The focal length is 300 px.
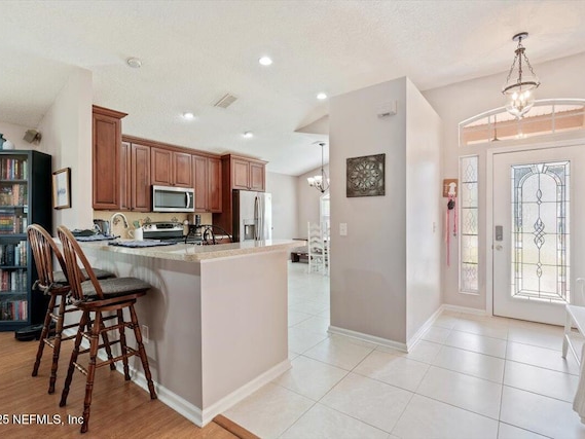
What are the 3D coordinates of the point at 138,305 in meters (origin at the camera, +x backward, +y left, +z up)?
(-2.23, 1.13, -0.63)

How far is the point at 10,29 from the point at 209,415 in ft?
11.1

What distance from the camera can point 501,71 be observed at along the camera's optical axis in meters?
3.46

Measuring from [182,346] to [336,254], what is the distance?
177 cm

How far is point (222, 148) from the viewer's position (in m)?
5.76

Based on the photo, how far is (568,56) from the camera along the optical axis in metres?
3.13

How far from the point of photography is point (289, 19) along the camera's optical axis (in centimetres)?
268

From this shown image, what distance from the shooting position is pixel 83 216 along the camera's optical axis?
123 inches

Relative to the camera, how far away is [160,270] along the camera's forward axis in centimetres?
204

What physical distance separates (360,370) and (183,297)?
1.51m

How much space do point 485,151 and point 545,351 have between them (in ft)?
7.38

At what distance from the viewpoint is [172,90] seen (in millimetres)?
3852

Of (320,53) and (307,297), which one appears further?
(307,297)

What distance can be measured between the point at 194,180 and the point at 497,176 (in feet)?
15.4

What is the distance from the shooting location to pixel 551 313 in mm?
3273

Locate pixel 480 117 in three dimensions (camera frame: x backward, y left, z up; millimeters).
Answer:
(-3686, -2341, 1266)

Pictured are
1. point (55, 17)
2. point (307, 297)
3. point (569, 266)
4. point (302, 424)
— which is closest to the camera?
point (302, 424)

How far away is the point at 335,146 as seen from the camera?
124 inches

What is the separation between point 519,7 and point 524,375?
2.95 meters

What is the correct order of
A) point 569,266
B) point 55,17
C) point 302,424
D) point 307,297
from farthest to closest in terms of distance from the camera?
point 307,297, point 569,266, point 55,17, point 302,424

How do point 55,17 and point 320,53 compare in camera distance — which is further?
point 320,53

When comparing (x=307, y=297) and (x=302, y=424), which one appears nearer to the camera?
(x=302, y=424)

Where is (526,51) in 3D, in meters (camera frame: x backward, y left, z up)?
(-3.09, -2.45, 1.75)
